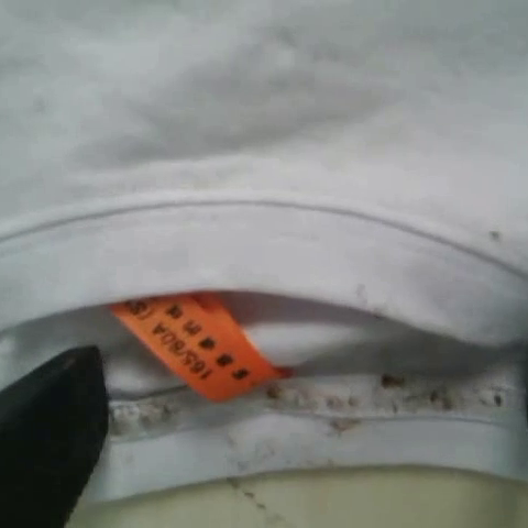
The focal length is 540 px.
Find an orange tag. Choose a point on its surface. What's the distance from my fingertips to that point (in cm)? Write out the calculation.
Where the fingertips would meet: pixel (320, 383), depth ≈ 12.0 cm
Orange tag: pixel (188, 330), depth ≈ 11.2 cm
Forward = object depth - fingertip depth = 11.2 - 12.0 = -0.8 cm
Right of the fingertips ≈ -2.7 cm
Down from the fingertips ≈ -1.3 cm
Distance = sqrt(forward^2 + right^2 + down^2) = sqrt((-0.8)^2 + (-2.7)^2 + (-1.3)^2) = 3.1 cm
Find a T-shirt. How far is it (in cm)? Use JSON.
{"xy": [414, 187], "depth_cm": 11.1}
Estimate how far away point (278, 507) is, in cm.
13.6
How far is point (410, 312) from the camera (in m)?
0.11
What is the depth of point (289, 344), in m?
0.11
